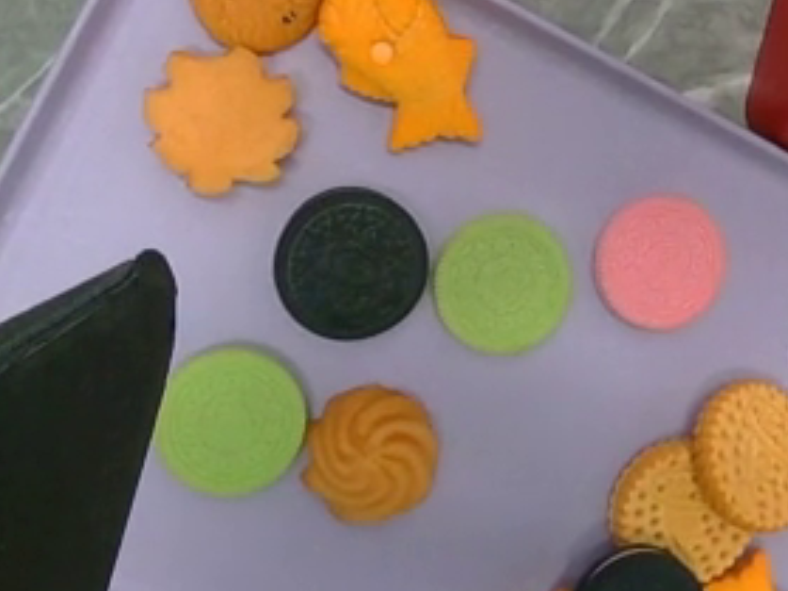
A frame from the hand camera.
The span of the orange swirl from edge to edge is 1.5 inches.
The width of the black cookie near 348,264 is 1.8 inches.
The orange swirl near 374,448 lies at a distance from the black cookie near 348,264 of about 2.2 inches.
